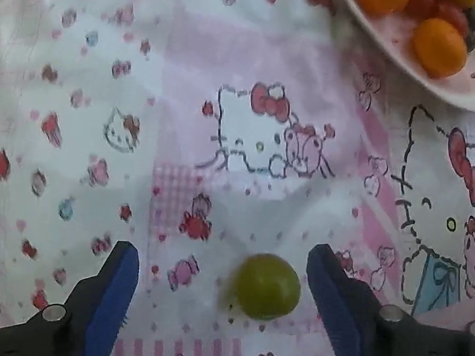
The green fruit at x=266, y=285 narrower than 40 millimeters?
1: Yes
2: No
1

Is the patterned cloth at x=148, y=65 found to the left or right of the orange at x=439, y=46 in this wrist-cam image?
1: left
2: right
1

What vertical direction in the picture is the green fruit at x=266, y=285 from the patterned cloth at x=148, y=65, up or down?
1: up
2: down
2

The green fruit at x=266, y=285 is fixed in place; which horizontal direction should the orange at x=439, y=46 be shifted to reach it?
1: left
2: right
1

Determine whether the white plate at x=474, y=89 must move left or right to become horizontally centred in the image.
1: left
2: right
1

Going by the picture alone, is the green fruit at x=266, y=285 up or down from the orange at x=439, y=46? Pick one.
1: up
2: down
2

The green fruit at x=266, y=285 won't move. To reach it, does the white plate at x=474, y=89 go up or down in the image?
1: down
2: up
1

